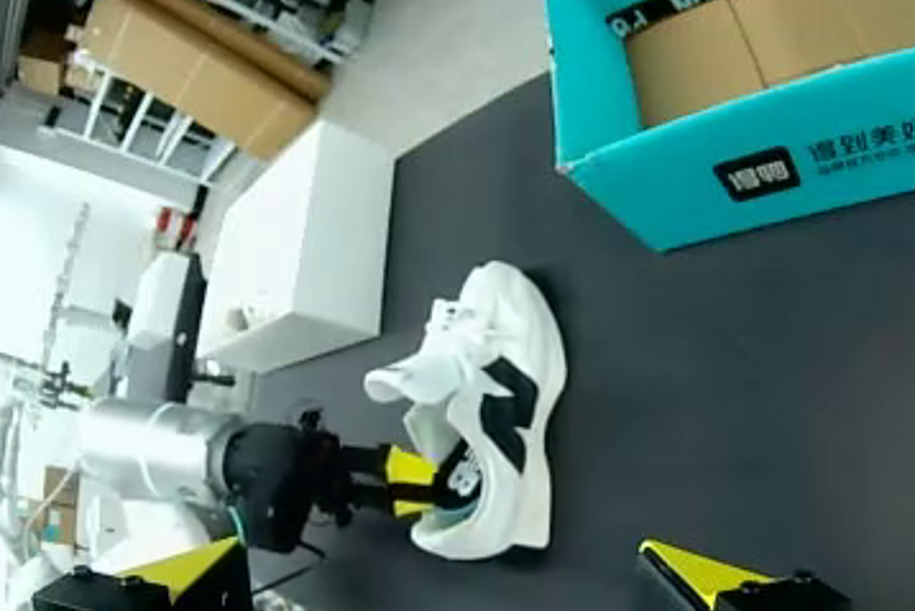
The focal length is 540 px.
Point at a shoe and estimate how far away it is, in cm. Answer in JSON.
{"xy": [484, 382], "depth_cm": 46.6}
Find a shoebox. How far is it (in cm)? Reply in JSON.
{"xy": [693, 88], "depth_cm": 44.2}
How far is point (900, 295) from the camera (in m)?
0.289
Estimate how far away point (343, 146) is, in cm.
74.1
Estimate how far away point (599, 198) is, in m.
0.382
